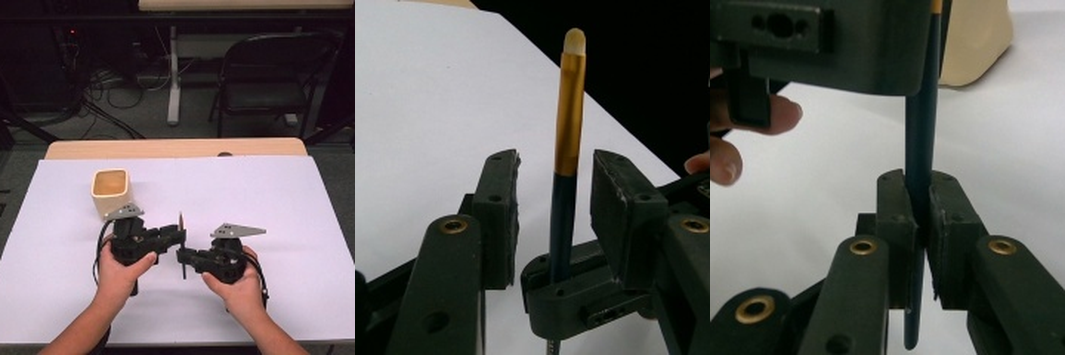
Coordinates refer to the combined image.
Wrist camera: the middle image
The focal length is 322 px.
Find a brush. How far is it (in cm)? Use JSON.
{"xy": [568, 133], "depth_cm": 8.5}
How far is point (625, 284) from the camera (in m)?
0.084
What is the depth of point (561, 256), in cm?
11.6
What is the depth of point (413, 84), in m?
0.309
